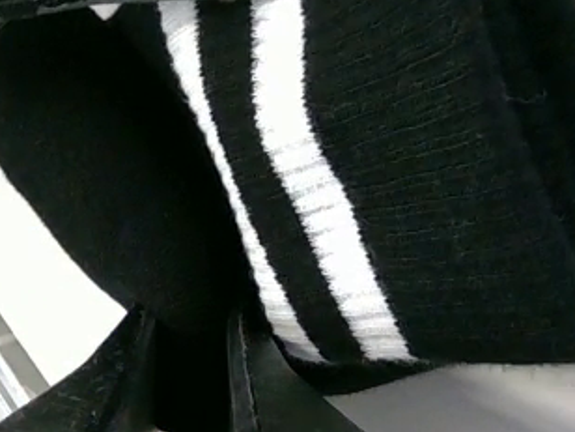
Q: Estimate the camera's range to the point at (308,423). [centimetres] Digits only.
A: 8.6
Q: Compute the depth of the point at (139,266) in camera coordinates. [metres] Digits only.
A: 0.130
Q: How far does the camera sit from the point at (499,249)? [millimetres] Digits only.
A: 89
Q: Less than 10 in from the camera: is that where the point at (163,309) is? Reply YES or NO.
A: YES
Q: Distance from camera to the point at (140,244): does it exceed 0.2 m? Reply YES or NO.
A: NO
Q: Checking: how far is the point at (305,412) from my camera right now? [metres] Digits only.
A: 0.089
